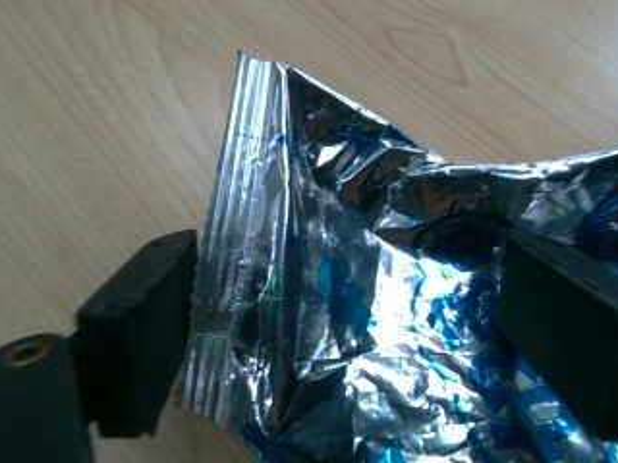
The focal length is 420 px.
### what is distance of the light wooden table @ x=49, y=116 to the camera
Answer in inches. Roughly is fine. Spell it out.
Five inches.

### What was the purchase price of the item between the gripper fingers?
The photo cannot show that.

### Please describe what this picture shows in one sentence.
A shiny, crumpled silver and blue foil packet lies on a light wooden surface, with black gripper fingers on either side of it.

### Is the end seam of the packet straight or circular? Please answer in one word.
Straight

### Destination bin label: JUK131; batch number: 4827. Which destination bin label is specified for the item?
The specified destination bin label is JUK131.

